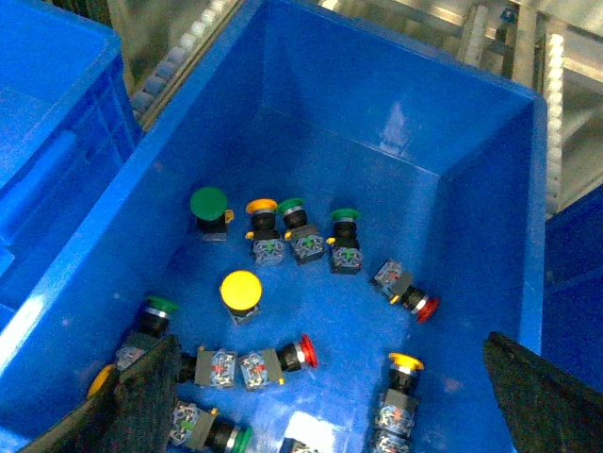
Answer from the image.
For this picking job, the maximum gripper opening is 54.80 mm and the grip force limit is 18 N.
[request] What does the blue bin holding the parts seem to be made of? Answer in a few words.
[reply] Smooth plastic
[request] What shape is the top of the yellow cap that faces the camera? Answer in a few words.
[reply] Round, like a disc
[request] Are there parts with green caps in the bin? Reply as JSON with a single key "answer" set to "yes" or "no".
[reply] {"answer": "yes"}
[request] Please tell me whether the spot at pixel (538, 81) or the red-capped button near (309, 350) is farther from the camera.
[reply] the spot at pixel (538, 81)
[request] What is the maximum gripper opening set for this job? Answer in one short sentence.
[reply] The maximum gripper opening is 54.80 mm.
